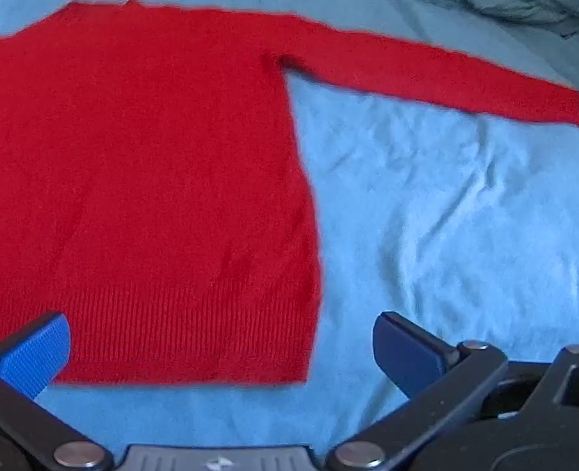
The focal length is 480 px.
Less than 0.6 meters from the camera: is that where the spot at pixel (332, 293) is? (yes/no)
Yes.
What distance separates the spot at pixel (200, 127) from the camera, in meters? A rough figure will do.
0.40 meters.
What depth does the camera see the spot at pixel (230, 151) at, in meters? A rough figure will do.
0.38 meters.
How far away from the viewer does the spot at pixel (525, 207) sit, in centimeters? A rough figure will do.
35 centimeters.
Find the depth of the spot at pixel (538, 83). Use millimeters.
482 millimeters.
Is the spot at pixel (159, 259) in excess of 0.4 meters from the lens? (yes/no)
No.
